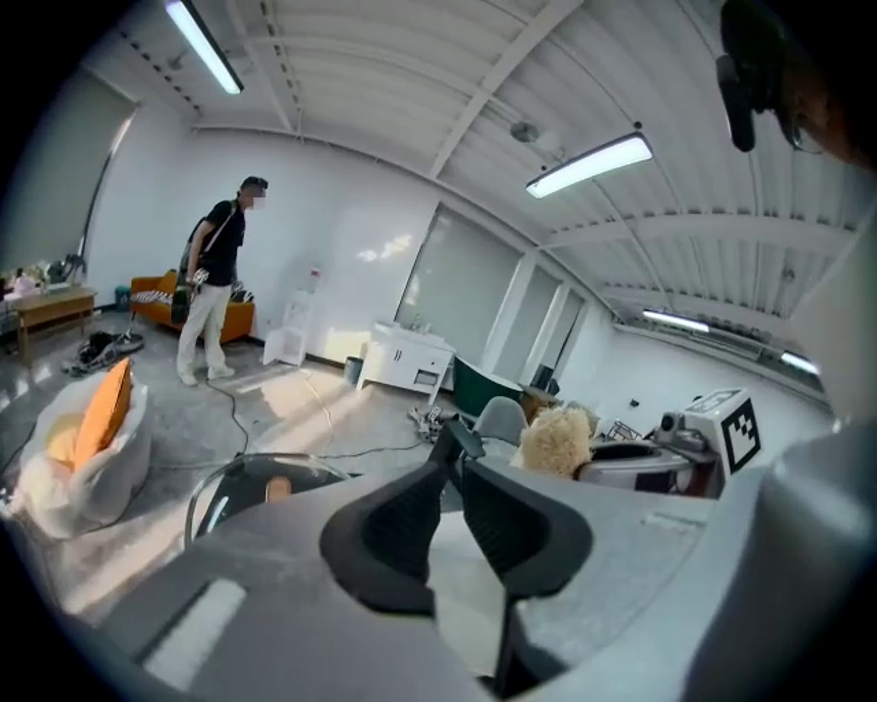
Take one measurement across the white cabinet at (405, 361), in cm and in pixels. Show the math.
True size ≈ 94.0 cm
Edge pixels: (366, 352), (446, 372)
Size in the image = sqrt((446 - 366)^2 + (372 - 352)^2) = 82 px
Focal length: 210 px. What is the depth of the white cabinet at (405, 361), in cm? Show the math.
Depth = focal length * true size / size in the image = 210 * 94.0 / 82 = 240.7 cm
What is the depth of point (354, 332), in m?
2.43
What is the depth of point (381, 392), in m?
2.33
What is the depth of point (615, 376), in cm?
349.0
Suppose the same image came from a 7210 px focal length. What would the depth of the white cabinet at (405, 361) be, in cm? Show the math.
Depth = focal length * true size / size in the image = 7210 * 94.0 / 82 = 8265.1 cm
